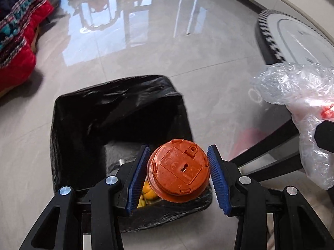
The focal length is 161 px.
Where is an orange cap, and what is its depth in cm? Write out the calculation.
Position in the image: (178, 170)
Opposite edges: (147, 170), (209, 170)
Apparent span = 209 - 147 = 62 px
Real span ≈ 3.7 cm
Distance from the camera = focal length × real span / apparent span = 161 × 3.7 / 62 = 9.6 cm
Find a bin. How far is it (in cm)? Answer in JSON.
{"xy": [80, 115], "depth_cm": 39.0}
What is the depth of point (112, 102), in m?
0.41
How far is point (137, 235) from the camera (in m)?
0.37
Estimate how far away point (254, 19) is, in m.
1.32
